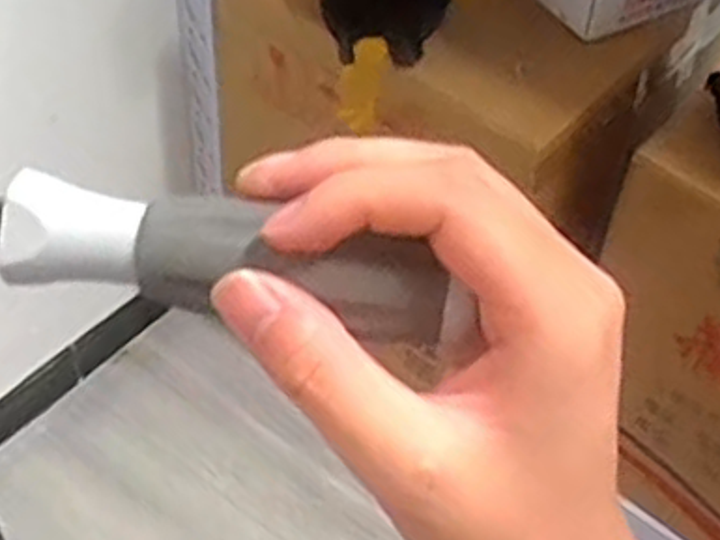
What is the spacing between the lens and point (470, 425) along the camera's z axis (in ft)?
0.793

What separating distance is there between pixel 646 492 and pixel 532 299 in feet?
3.296

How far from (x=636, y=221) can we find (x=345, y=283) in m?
0.782

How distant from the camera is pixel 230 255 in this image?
25.0 cm

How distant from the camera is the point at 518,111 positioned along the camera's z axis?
97.8cm

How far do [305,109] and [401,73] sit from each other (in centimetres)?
14.6

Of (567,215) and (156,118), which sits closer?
(567,215)

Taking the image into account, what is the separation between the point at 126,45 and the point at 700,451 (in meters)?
0.813

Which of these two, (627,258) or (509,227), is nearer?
(509,227)

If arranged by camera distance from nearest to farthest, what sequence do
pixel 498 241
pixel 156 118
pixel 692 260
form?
pixel 498 241
pixel 692 260
pixel 156 118

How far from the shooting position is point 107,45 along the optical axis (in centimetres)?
132.0

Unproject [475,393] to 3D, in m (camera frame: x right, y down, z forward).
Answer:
(0.026, 0.028, 0.244)

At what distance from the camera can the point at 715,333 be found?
98.4 centimetres

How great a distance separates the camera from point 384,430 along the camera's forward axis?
23.6cm

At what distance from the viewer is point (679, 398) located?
1.066 metres

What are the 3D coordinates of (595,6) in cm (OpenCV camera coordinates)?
(23.2, -26.0, 104.2)

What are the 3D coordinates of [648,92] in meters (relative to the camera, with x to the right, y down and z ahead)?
(0.317, -0.195, 1.160)

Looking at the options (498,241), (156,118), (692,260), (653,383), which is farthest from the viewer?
(156,118)

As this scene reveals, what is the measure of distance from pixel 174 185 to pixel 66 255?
1.166 metres

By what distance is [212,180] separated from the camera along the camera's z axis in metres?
1.372

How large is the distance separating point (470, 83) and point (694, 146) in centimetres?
21.4

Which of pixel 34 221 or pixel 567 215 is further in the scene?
pixel 567 215

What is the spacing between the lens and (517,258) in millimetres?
237
